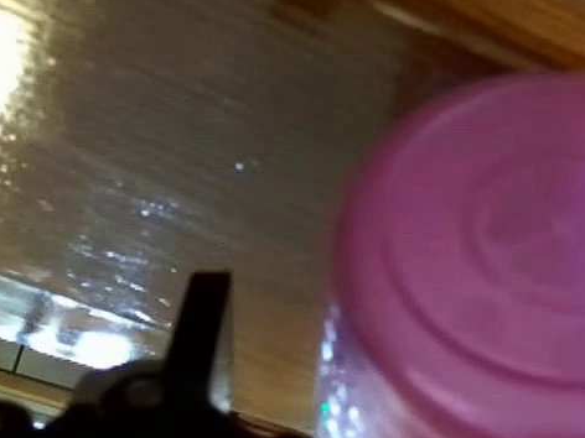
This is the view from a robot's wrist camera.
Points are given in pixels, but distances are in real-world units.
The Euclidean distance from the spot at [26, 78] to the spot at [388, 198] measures 0.080 metres.
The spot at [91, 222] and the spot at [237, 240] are 0.037 metres apart.
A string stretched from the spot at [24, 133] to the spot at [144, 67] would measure 0.043 metres.
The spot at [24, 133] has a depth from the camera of 0.187 metres.
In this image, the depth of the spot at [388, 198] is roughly 0.125 metres.
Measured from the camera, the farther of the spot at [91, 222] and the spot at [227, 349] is the spot at [91, 222].
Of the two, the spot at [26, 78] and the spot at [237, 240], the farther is the spot at [237, 240].
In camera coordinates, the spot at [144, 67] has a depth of 0.157 metres.
